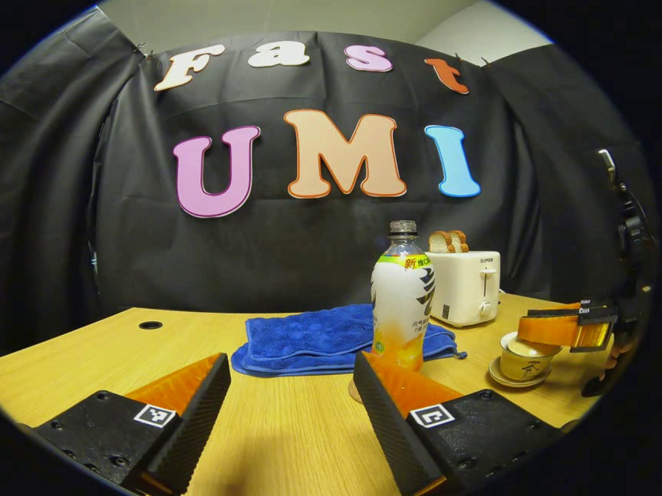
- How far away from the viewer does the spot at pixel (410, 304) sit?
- 19.9 centimeters
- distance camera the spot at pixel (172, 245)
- 63.2 centimeters
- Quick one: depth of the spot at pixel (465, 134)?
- 78.8 centimeters
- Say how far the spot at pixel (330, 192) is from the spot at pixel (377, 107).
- 42.7 centimeters
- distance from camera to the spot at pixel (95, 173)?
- 48.2 centimeters
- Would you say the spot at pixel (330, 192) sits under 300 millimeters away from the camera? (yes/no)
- no
